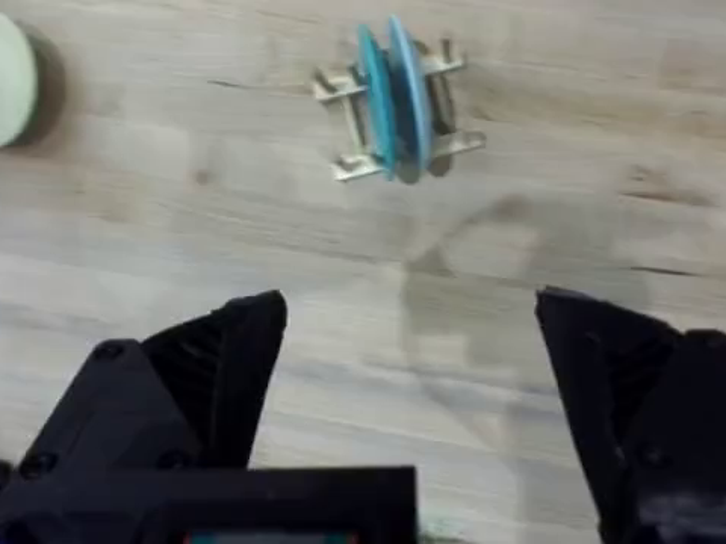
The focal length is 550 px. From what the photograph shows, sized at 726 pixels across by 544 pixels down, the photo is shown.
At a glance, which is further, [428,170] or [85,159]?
[85,159]

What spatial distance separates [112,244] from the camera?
521 mm

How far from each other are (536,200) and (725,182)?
0.154 meters

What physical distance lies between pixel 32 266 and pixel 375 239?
32.0cm

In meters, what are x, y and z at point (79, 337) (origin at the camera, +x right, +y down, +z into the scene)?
(-0.260, 0.061, 0.533)

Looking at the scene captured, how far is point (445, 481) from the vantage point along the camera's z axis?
48.6 centimetres

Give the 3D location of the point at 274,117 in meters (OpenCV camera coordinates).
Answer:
(-0.077, -0.136, 0.489)

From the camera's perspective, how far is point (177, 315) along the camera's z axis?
1.695 feet

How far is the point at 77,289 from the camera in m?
0.530

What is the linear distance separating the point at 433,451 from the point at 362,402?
7.6 centimetres

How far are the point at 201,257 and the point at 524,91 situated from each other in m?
0.316

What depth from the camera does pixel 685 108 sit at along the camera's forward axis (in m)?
0.433

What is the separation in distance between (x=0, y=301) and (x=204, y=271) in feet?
0.656

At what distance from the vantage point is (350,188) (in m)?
0.483

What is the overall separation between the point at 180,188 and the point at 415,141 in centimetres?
23.7

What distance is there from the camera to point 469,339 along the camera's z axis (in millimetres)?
475

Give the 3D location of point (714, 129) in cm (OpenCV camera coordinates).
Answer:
(28.8, -11.8, 43.1)

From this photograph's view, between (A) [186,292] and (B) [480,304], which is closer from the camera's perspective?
(B) [480,304]

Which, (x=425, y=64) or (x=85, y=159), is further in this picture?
(x=85, y=159)

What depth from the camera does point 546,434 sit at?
0.469 metres

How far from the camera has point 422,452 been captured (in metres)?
0.488
